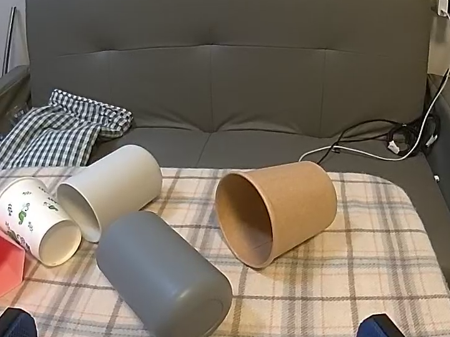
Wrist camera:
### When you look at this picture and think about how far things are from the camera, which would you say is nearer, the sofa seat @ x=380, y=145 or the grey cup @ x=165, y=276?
the grey cup

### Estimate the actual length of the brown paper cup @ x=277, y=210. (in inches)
4.6 inches

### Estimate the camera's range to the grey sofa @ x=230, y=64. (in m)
0.943 metres

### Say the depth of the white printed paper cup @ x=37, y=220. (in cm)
34.2 centimetres

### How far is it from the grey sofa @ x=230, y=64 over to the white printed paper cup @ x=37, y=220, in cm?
74.4 centimetres

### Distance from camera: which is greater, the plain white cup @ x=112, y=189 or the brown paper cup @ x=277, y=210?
the plain white cup

